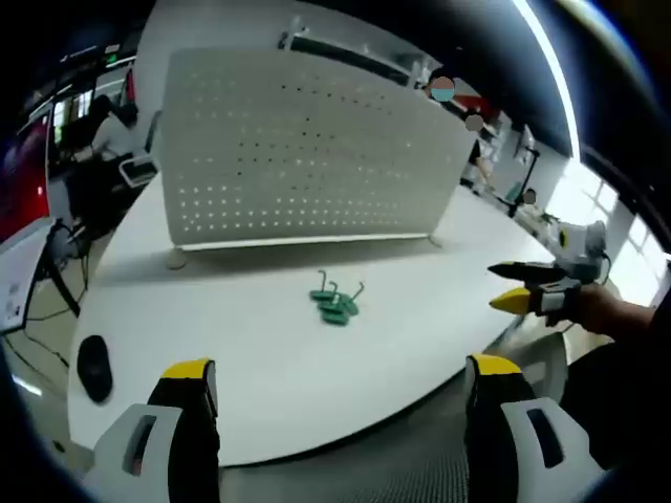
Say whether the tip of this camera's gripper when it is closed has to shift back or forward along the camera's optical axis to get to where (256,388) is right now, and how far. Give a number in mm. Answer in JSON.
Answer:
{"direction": "forward", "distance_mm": 103}

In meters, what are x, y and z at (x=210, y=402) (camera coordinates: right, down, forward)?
(-0.057, 0.064, 0.070)

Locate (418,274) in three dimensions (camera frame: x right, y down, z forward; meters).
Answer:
(0.187, 0.041, 0.502)

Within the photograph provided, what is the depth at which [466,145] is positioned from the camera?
19.26 inches

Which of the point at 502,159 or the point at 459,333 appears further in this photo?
the point at 502,159

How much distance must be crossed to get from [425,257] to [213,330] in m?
0.522

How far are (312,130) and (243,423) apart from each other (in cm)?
43.9

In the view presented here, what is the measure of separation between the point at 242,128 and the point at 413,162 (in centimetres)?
37.2

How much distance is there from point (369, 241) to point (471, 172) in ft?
13.437

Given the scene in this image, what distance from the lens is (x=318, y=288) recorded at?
0.392 m

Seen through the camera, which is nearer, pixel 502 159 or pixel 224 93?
pixel 224 93

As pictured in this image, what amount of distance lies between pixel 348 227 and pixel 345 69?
34.4 cm

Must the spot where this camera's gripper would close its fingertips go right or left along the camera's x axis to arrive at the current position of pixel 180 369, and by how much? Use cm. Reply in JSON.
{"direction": "left", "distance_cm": 7.5}

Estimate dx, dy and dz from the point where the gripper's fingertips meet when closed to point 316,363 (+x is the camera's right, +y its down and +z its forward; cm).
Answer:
(-2.9, 9.4, 15.4)

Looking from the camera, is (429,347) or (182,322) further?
(429,347)

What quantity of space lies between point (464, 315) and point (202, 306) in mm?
505

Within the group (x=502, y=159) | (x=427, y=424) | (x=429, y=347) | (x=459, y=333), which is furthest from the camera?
(x=502, y=159)

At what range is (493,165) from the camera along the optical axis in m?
3.692

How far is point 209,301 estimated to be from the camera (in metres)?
0.307

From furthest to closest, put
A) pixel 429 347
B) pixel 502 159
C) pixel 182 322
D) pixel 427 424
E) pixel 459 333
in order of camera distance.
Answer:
pixel 502 159 → pixel 459 333 → pixel 429 347 → pixel 182 322 → pixel 427 424

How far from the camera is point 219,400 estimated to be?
0.649 ft

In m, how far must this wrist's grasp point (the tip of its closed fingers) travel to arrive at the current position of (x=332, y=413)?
0.174

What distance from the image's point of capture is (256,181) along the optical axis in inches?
14.03

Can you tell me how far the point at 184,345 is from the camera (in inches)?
9.28

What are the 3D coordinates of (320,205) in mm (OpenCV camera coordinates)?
(-38, -103, 446)

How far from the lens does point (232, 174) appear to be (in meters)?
0.328

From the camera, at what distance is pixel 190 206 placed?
326 millimetres
